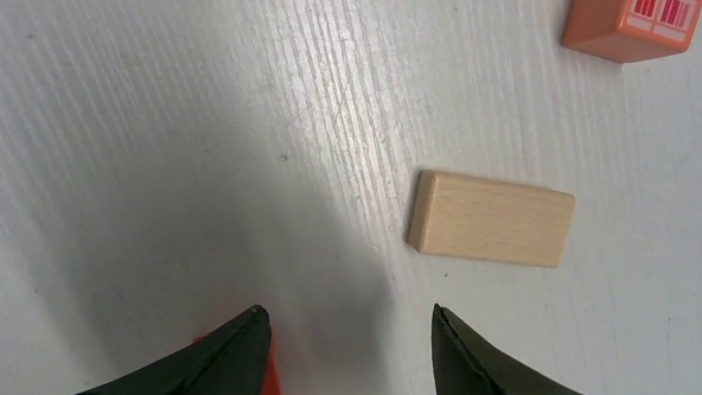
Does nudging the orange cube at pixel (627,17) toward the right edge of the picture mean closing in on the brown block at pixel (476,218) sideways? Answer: no
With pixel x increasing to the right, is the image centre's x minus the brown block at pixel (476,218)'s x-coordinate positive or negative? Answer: negative
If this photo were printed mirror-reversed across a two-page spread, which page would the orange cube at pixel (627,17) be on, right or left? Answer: left
